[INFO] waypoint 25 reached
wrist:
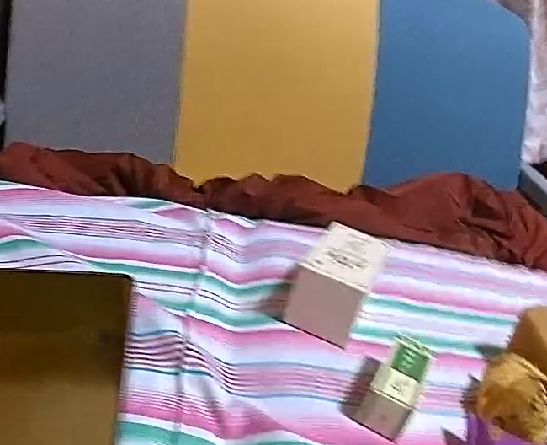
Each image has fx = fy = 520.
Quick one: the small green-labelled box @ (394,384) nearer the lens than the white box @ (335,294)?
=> yep
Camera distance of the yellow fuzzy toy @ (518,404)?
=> 298 millimeters
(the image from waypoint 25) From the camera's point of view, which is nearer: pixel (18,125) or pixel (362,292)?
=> pixel (362,292)
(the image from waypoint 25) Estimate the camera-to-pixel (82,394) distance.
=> 289 millimeters
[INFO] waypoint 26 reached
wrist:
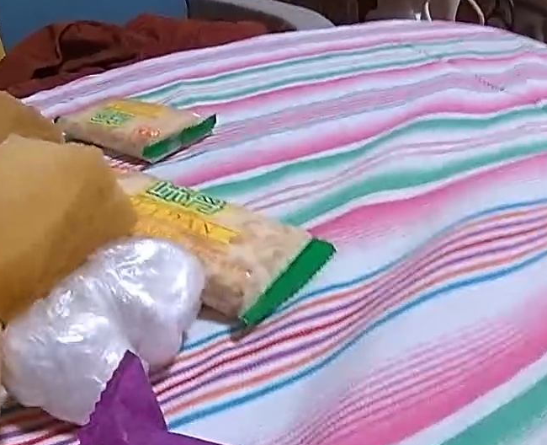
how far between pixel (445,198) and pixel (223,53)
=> 321 millimeters
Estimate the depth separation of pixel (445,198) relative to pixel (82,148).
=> 91 millimeters
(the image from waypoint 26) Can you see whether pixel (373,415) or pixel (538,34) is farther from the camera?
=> pixel (538,34)
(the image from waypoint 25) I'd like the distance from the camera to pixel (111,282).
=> 316 millimeters
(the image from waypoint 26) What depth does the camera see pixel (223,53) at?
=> 500 millimeters
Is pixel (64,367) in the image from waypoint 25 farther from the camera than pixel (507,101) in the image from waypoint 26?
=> nope
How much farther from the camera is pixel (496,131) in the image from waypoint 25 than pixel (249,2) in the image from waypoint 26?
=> 253 millimeters
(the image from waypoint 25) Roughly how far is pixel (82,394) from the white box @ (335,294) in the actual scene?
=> 184 millimeters
